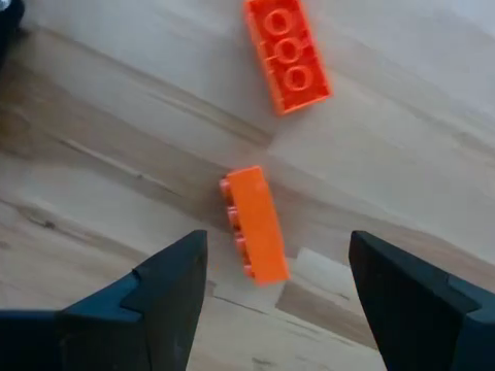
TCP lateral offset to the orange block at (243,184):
left by 16 millimetres
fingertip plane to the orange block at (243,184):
68 millimetres
